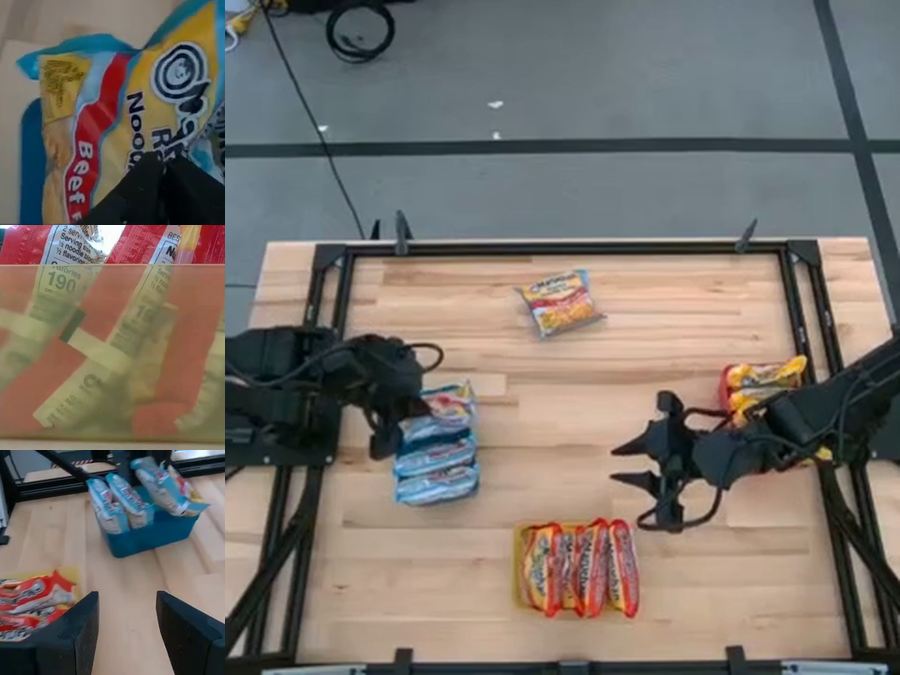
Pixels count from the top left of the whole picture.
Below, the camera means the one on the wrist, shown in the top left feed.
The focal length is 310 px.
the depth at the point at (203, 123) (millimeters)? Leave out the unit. 109
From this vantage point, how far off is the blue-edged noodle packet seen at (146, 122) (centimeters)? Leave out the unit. 11.9
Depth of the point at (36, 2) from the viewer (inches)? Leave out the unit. 10.8
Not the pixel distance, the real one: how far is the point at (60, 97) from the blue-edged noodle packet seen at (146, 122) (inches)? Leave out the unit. 1.9
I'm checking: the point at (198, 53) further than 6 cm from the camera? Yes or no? Yes
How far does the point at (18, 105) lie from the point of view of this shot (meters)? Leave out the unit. 0.248
